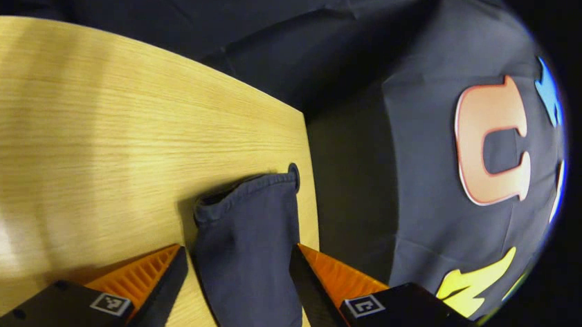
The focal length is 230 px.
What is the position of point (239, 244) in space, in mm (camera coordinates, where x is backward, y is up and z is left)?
(-181, -82, 43)

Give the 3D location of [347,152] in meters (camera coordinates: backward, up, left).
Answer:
(-0.460, 0.026, -0.120)

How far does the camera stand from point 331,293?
0.09m

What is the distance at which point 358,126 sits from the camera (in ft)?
1.46

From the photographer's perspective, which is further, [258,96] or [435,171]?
[435,171]

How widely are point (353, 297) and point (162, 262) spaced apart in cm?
10.5

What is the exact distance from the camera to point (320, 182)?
49.6 centimetres

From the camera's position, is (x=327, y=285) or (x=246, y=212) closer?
(x=327, y=285)

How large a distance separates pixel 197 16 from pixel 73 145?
0.48m

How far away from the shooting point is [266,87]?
52.9cm

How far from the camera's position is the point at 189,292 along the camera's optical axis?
13.5cm

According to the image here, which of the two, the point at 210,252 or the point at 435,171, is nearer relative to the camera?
the point at 210,252

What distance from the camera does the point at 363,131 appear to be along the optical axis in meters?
0.44

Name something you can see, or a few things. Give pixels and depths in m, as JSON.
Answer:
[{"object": "pale wooden tabletop", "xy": [81, 138], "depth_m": 0.076}, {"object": "dark denim jeans", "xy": [249, 255], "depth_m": 0.193}]

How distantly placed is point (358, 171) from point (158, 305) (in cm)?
43.3

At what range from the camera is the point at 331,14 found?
1.317 ft

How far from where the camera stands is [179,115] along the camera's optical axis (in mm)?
150

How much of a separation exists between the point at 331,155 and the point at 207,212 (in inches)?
14.62
